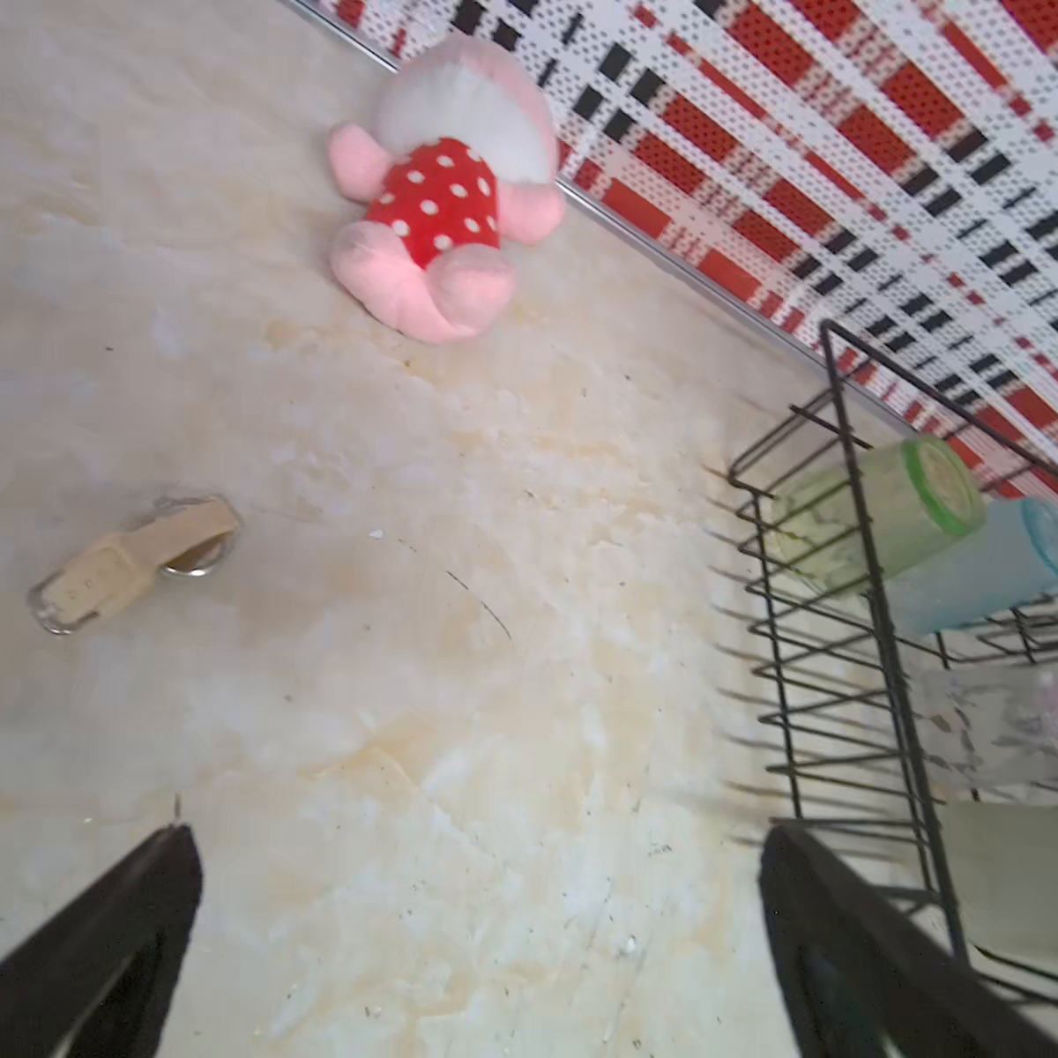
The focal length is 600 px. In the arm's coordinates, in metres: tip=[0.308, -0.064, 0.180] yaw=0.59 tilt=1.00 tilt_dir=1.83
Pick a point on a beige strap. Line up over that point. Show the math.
Beige strap: pixel (131, 567)
Spot straight below the gripper: (268, 851)
Offset right in the picture ≈ -0.067 m
Offset up in the picture ≈ 0.086 m
Picture right, in the arm's axes = (cos(yaw), sin(yaw)) = (cos(0.59), sin(0.59)) = (0.831, 0.556)
Picture up, in the arm's axes = (-sin(yaw), cos(yaw)) = (-0.556, 0.831)
Move = offset right × picture right + offset up × picture up = -0.067 × (0.831, 0.556) + 0.086 × (-0.556, 0.831) = (-0.103, 0.034) m
New position = tip + move = (0.308, -0.064) + (-0.103, 0.034) = (0.205, -0.030) m
Distance to move = √((-0.103)² + 0.034²) = 0.108 m
Lined up before the move (within 0.02 m)? 0.108 ≥ 0.02, so no
